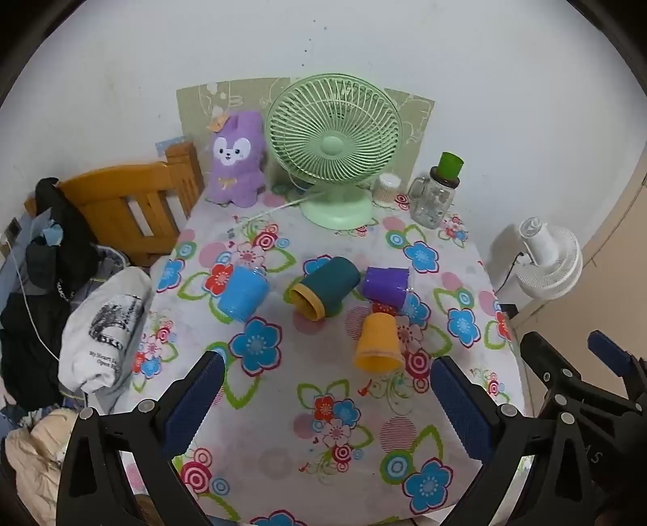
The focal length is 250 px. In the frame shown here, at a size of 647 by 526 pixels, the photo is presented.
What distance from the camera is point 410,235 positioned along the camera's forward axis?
56.0 centimetres

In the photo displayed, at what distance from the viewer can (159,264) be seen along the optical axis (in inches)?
26.39

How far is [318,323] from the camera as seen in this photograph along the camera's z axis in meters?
0.410

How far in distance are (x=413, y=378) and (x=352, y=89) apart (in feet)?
1.481

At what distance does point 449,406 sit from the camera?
0.278 ft

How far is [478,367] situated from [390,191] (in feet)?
1.462

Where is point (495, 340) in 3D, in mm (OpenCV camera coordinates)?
(349, 120, 414)

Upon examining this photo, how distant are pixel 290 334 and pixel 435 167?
48.0 centimetres

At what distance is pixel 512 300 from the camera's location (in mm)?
1256

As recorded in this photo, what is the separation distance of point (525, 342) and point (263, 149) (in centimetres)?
58.0

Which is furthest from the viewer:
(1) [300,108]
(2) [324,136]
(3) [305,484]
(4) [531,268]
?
(4) [531,268]

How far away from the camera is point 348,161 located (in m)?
0.365

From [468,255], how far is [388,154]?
1.112 feet

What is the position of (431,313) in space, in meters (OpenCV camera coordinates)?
(0.201, 0.061, 0.440)

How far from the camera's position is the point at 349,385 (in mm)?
355

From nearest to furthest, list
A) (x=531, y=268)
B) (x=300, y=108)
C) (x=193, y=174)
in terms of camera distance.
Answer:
(x=300, y=108)
(x=193, y=174)
(x=531, y=268)

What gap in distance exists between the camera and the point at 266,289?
15.47 inches

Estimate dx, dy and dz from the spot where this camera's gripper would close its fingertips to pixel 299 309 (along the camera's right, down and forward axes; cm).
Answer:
(-4.4, 1.2, 29.0)

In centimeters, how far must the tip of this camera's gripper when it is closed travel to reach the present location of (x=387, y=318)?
25.5

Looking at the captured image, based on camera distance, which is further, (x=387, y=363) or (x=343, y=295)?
(x=343, y=295)

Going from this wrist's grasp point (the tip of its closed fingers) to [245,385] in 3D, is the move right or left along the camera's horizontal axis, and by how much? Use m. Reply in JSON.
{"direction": "left", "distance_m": 0.121}

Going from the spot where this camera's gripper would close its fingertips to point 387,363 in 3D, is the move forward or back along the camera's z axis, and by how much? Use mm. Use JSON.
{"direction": "forward", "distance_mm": 226}

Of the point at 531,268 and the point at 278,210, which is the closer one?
the point at 278,210

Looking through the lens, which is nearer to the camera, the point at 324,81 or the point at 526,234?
the point at 324,81

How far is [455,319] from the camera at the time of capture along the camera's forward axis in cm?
43.7

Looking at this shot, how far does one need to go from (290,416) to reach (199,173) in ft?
2.036

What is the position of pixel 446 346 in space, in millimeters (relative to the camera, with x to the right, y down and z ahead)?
(218, 118, 402)
